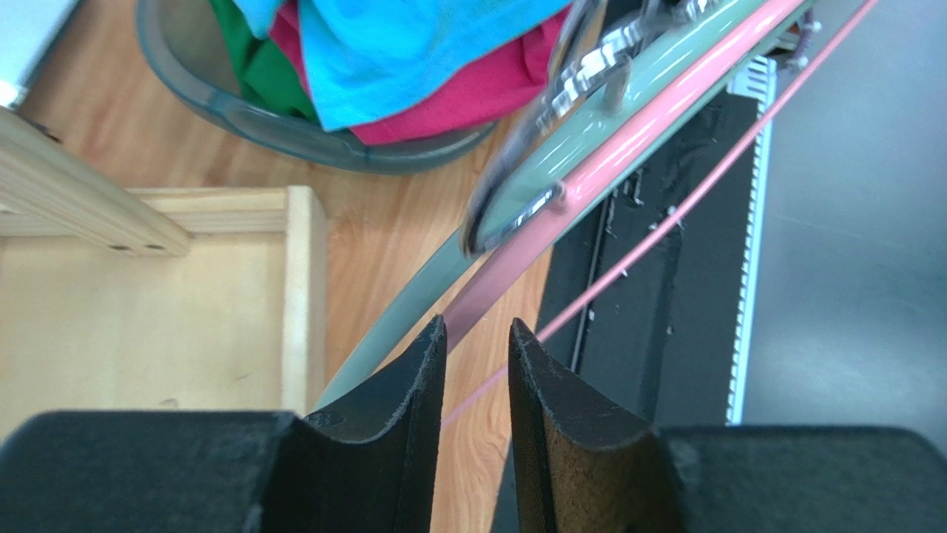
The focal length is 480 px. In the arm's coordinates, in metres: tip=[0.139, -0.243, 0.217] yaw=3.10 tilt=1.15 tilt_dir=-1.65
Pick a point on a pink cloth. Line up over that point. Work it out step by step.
Pink cloth: pixel (494, 86)
Where the gripper would land: (459, 374)
Error right in the picture ≈ 0.015 m
Error up in the picture ≈ 0.161 m
Picture right, in the arm's axes = (cos(yaw), sin(yaw)) = (cos(3.10), sin(3.10)) = (-0.999, 0.042)
Picture up, in the arm's axes = (-sin(yaw), cos(yaw)) = (-0.042, -0.999)
Move = error right × picture right + error up × picture up = 0.015 × (-0.999, 0.042) + 0.161 × (-0.042, -0.999) = (-0.022, -0.160) m
New position = tip + move = (0.139, -0.243) + (-0.022, -0.160) = (0.117, -0.403) m
Length of the move = √((-0.022)² + (-0.160)²) = 0.162 m
Already lined up (within 0.02 m)? 0.162 ≥ 0.02, so no
